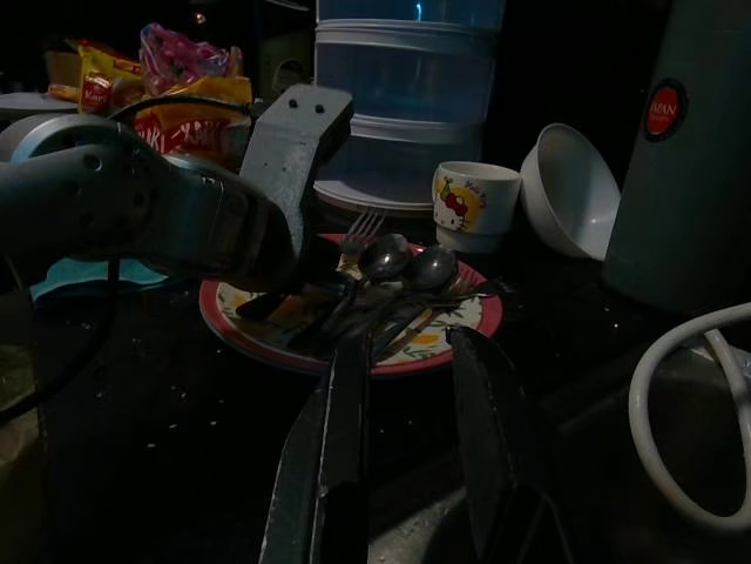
Estimate the small cup at (475, 194)'s real width, not how big it looks in the image.
(A) 80mm (B) 346mm (C) 166mm (D) 38mm
(A) 80mm
From the white flexible hose at (650, 457), how far is the white bowl at (569, 188)?
(A) 330mm (B) 768mm (C) 1172mm (D) 503mm
(A) 330mm
Need depth of the white bowl at (569, 188) from the camera.
(A) 799mm (B) 531mm
(B) 531mm
